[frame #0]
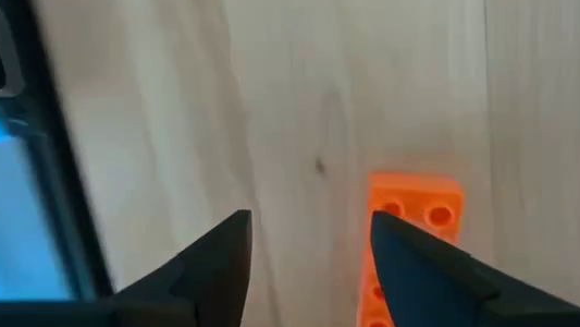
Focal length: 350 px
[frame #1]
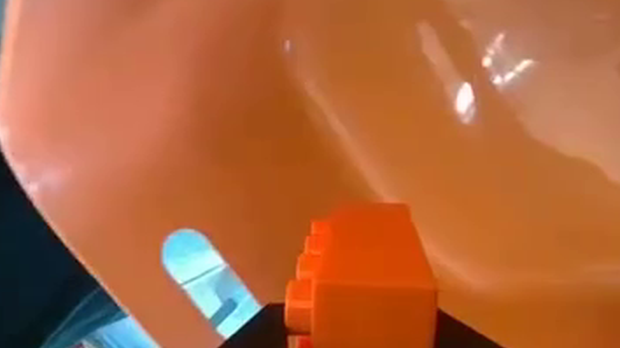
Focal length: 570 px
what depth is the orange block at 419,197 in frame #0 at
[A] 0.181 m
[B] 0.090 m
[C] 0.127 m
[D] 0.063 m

[C] 0.127 m

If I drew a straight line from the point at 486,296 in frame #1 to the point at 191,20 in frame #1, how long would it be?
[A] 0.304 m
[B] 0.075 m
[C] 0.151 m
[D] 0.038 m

[C] 0.151 m

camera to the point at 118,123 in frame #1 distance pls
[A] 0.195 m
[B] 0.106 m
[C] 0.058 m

[A] 0.195 m

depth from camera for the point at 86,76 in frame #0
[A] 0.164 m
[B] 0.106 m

[A] 0.164 m

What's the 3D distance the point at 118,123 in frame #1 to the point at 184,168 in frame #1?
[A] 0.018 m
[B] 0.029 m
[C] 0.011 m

[B] 0.029 m

